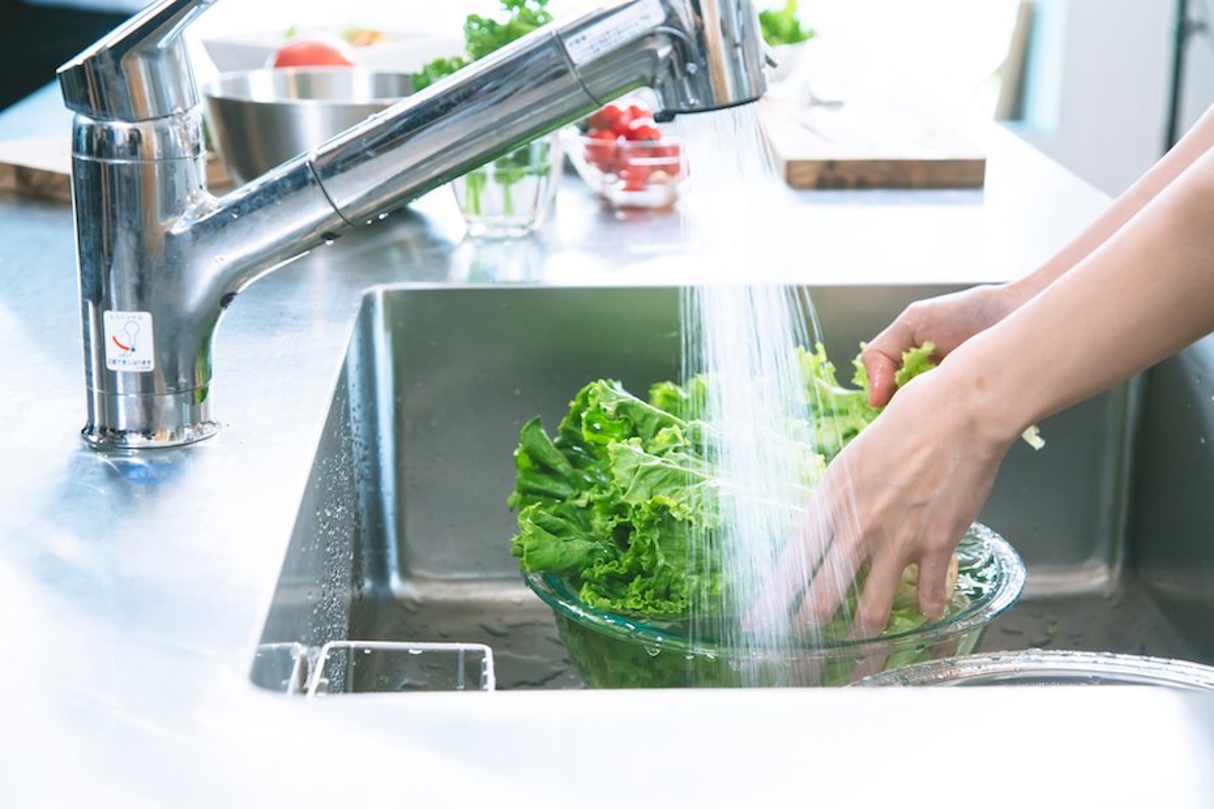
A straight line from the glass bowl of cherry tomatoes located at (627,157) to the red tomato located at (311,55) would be 0.353 m long.
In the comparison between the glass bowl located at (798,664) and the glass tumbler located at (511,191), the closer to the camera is the glass bowl.
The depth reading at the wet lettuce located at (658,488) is 1.052 m.
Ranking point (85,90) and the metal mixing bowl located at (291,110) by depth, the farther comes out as the metal mixing bowl located at (291,110).
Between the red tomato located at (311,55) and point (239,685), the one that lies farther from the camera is the red tomato located at (311,55).
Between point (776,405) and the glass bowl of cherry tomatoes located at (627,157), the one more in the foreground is point (776,405).
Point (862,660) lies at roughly 1.000 m from the camera.
